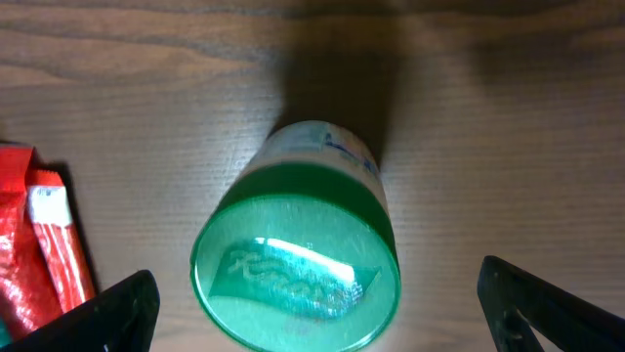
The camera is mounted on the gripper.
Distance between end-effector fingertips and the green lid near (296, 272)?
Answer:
about 7 mm
